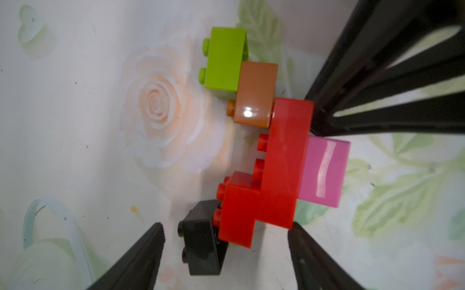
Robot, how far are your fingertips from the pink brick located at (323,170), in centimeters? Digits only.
6.3
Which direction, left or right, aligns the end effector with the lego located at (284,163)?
right
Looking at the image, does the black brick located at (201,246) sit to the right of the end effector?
no
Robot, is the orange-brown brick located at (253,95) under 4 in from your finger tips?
yes
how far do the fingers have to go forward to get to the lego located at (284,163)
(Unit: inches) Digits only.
0.5
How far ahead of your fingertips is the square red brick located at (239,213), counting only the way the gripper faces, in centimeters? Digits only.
0.5
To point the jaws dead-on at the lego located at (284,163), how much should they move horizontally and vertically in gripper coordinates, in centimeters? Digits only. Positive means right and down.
[3.1, -3.8]
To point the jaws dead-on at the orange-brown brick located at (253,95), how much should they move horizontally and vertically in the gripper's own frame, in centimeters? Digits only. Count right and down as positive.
[1.5, -6.8]
